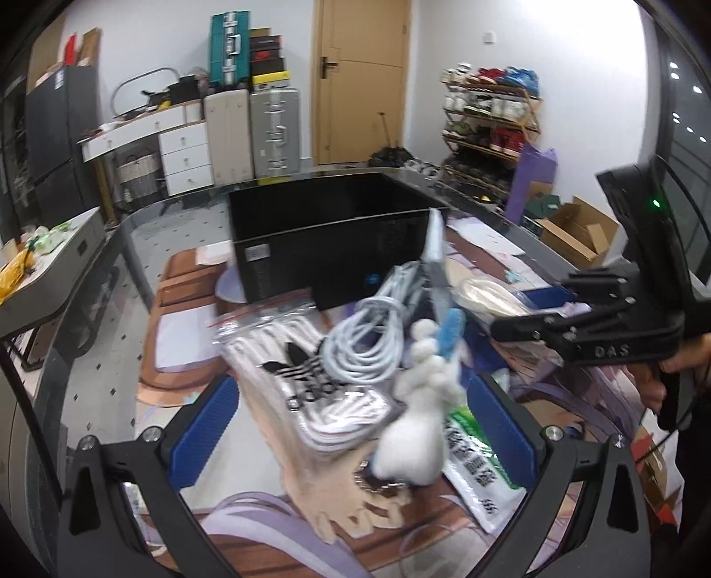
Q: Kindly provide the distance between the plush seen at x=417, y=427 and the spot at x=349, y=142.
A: roughly 2618 mm
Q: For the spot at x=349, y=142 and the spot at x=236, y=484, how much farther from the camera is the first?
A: Approximately 2160 mm.
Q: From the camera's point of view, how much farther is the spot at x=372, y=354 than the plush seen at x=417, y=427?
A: Just about 34 mm.
